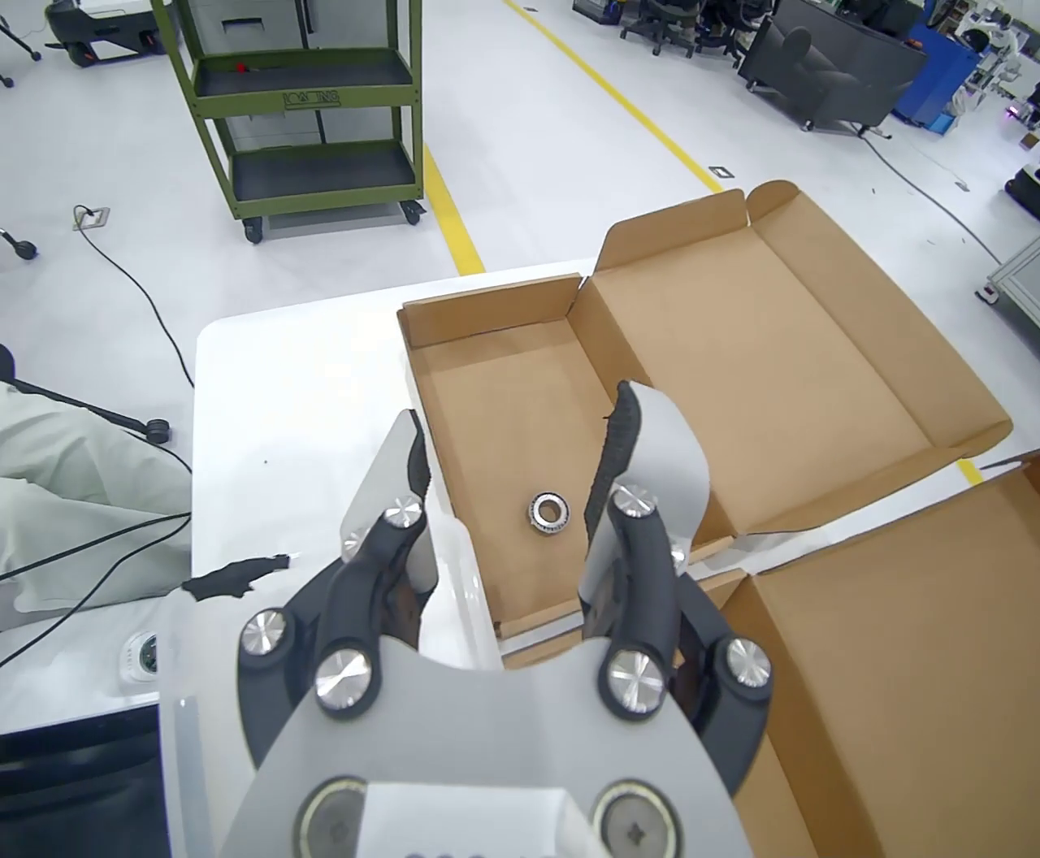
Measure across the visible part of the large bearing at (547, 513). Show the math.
Actual span ~ 3.8 cm
Endpoints: (534, 527), (563, 498)
Apparent span = sqrt((563 - 534)**2 + (527 - 498)**2) = 41 px
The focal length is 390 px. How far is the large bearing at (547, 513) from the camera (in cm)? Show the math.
Distance = focal length * actual span / apparent span = 390 * 3.8 / 41 = 36.1 cm
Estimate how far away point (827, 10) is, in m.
2.114
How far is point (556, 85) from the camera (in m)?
2.286
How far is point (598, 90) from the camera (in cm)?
233.3
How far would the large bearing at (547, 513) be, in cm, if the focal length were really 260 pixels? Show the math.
Distance = focal length * actual span / apparent span = 260 * 3.8 / 41 = 24.1 cm
